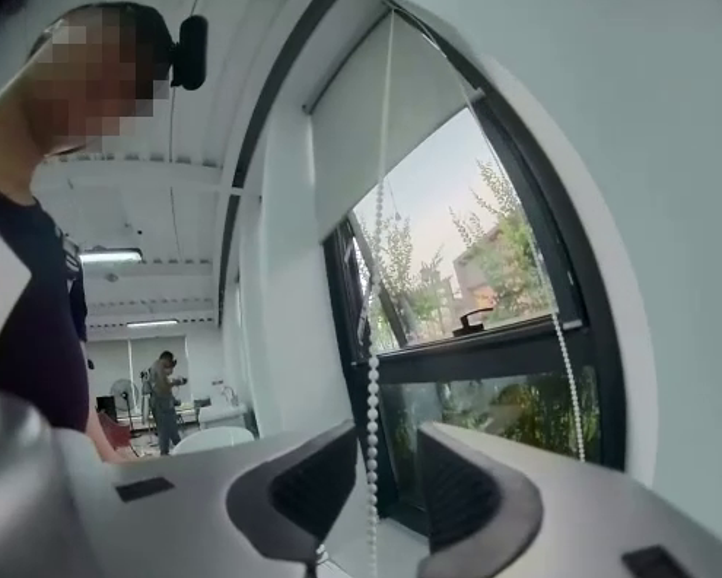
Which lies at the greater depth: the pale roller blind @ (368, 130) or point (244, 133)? point (244, 133)
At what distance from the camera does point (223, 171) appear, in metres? about 1.622 m
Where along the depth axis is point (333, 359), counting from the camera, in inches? about 30.7 in
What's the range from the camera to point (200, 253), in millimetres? about 2921 mm
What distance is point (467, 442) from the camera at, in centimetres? about 6.3 cm
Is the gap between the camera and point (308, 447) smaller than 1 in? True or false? false
